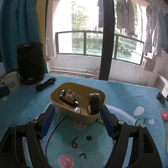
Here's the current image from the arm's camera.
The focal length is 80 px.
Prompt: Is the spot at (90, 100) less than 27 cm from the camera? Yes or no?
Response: Yes

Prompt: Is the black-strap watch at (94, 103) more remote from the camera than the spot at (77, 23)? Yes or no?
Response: No

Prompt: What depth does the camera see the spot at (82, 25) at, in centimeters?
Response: 146.5 cm

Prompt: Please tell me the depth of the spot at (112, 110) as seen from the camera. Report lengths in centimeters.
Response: 25.0 cm

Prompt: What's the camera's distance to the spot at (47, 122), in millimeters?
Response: 78 mm

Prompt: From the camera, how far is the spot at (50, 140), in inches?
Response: 6.1 in

